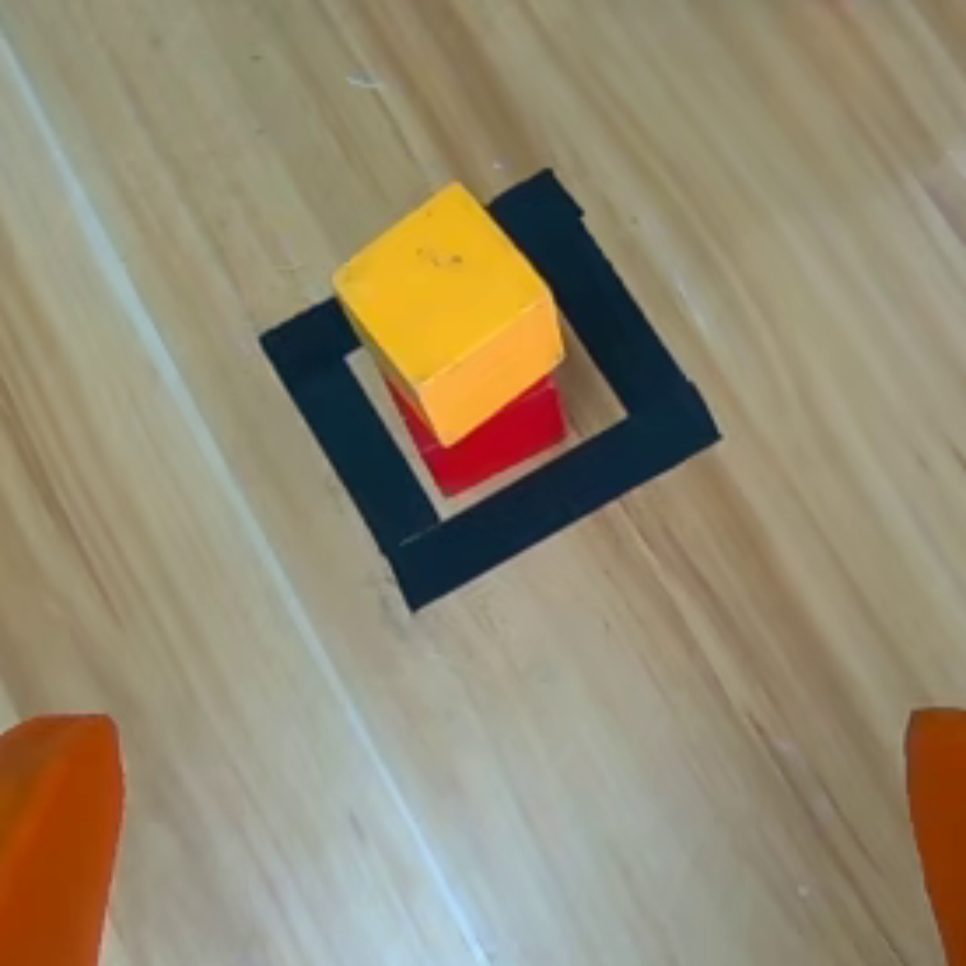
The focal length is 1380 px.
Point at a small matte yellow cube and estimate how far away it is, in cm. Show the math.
Location: (449, 306)
Endpoints: (391, 233), (515, 398)
Size in the image = sqrt((515 - 391)^2 + (398 - 233)^2) = 206 px
True size ≈ 5.0 cm
Distance from the camera = focal length * true size / size in the image = 1380 * 5.0 / 206 = 33.5 cm
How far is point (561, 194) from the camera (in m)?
0.414
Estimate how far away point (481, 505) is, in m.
0.399
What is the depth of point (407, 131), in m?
0.426
